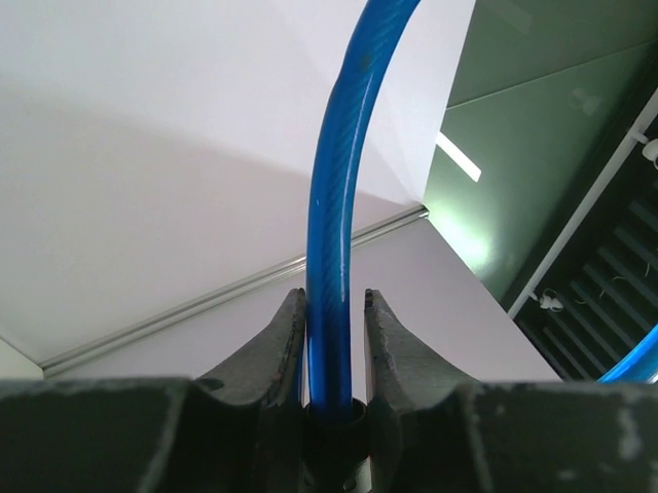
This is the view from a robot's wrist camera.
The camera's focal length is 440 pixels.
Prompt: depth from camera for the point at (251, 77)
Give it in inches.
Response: 25.7

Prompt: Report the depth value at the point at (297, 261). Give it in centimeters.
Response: 105.4

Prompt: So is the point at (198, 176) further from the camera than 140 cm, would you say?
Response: no

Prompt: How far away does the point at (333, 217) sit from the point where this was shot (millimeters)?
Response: 123

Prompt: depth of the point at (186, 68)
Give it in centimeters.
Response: 59.8

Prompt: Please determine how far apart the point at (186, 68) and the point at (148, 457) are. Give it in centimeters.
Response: 64.1

